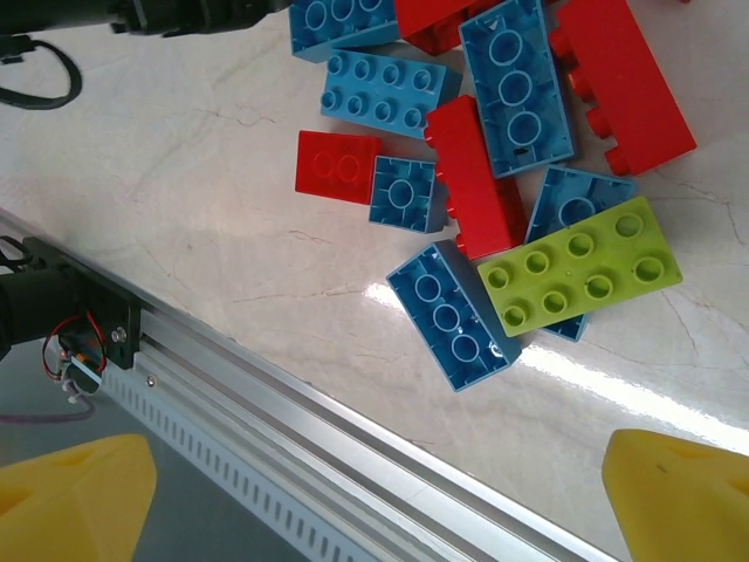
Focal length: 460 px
> In a horizontally flipped copy of this photo, is the blue lego brick located at (x=438, y=287) to the left or right of the thin lime green lego located at (x=612, y=258)?
Options: right | left
right
> Which way should the camera pan to push the thin lime green lego located at (x=612, y=258) out of the frame as quickly as possible: left or right?
Options: right | left
left
